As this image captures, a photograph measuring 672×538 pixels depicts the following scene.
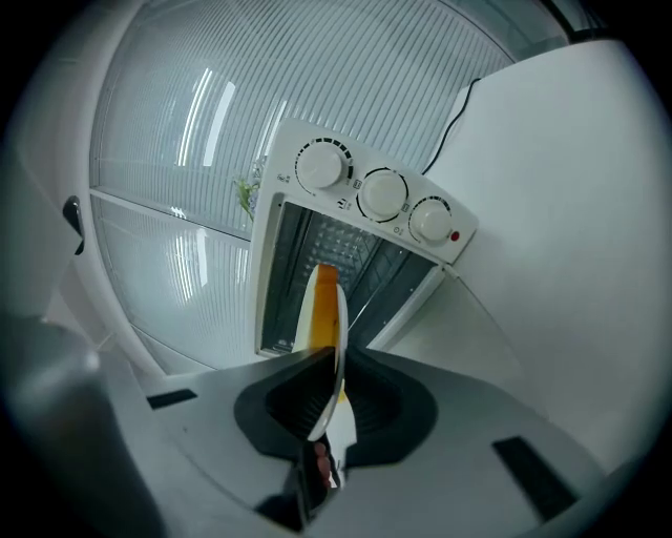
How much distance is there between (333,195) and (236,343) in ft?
3.063

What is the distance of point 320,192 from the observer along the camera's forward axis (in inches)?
5.80

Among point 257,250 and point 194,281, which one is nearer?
point 257,250

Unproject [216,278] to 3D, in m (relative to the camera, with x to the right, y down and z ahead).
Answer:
(-0.473, 0.045, 0.533)

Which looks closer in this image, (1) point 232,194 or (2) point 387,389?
(2) point 387,389

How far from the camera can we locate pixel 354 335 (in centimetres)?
31.3

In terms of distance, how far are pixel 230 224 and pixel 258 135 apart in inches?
11.03

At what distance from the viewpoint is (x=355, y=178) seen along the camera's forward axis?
0.461 feet

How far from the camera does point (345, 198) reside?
15.1 cm

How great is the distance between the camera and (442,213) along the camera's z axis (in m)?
0.150

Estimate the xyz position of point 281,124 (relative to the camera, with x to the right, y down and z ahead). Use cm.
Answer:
(-5.2, -13.2, 11.3)

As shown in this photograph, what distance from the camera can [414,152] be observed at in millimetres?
363

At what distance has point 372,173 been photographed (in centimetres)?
13.8

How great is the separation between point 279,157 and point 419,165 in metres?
0.427

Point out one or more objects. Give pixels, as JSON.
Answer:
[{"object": "plate", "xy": [339, 361]}]

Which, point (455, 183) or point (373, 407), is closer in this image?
point (373, 407)

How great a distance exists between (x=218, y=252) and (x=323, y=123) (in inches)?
20.60

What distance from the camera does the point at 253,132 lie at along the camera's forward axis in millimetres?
324
